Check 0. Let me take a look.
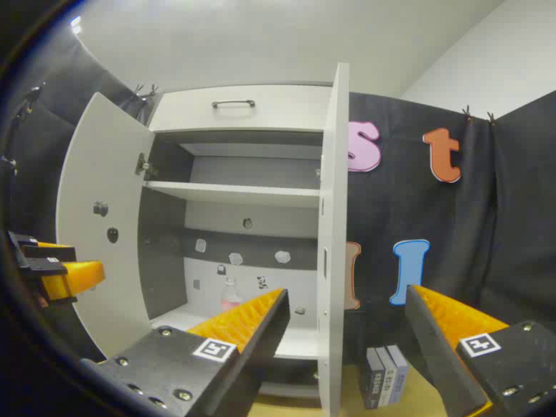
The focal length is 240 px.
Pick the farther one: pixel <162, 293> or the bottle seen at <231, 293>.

The bottle seen at <231, 293>.

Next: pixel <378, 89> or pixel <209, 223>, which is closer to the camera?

Pixel <209, 223>.

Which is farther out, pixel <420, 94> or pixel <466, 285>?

Pixel <420, 94>.

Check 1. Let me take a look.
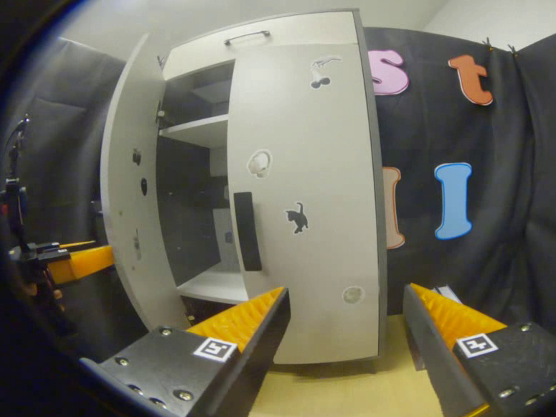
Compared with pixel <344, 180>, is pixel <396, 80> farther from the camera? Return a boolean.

True

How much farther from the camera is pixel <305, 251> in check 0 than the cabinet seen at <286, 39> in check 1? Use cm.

44.0 centimeters.

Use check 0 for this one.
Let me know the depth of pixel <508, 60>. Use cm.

46.1 centimeters.

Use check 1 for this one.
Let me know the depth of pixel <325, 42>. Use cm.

36.1 centimeters.

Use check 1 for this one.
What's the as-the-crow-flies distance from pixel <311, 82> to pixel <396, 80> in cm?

46.2 centimeters.

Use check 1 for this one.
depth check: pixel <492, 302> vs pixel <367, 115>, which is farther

Pixel <492, 302>.

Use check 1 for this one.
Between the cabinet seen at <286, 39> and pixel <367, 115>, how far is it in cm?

29.8 centimeters.

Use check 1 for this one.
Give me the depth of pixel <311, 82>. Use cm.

36.1 centimeters.

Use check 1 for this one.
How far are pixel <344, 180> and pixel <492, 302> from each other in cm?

98.1 centimeters.

